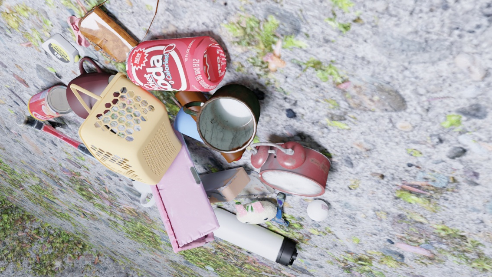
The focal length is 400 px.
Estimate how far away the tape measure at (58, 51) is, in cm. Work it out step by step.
Edges: (50, 37), (77, 61)
Real size across the line of sight: about 6.9 cm
Apparent size = sqrt((77 - 50)^2 + (61 - 37)^2) = 36 px
Distance = focal length * real size / apparent size = 400 * 6.9 / 36 = 76.7 cm
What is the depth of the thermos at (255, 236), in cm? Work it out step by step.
Edges: (217, 218), (297, 254)
Real size across the line of sight: about 22.2 cm
Apparent size = sqrt((297 - 217)^2 + (254 - 218)^2) = 88 px
Distance = focal length * real size / apparent size = 400 * 22.2 / 88 = 100.9 cm
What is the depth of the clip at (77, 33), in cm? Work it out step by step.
Edges: (72, 15), (83, 46)
Real size across the line of sight: about 5.6 cm
Apparent size = sqrt((83 - 72)^2 + (46 - 15)^2) = 33 px
Distance = focal length * real size / apparent size = 400 * 5.6 / 33 = 67.9 cm
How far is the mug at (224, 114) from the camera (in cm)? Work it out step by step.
Edges: (227, 84), (227, 153)
Real size across the line of sight: about 10.2 cm
Apparent size = 153 - 84 = 69 px
Distance = focal length * real size / apparent size = 400 * 10.2 / 69 = 59.1 cm
